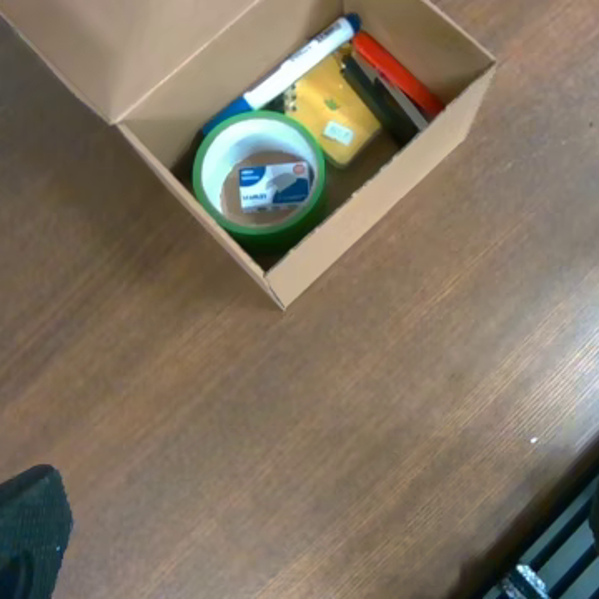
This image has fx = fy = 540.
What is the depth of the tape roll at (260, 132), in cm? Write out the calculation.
Real span ≈ 9.5 cm
Edges: (258, 112), (258, 250)
Span in the image = 250 - 112 = 138 px
Distance = focal length * real span / span in the image = 540 * 9.5 / 138 = 37.2 cm
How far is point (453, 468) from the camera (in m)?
0.376
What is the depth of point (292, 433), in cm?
38.3
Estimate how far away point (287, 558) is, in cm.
36.8
